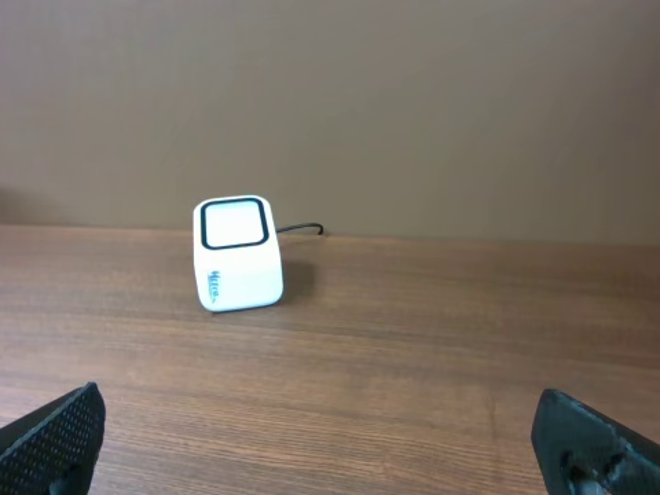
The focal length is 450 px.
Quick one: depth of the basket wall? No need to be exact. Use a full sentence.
I can't see the basket wall here.
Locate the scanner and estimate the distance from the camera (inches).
238,253, 18 in
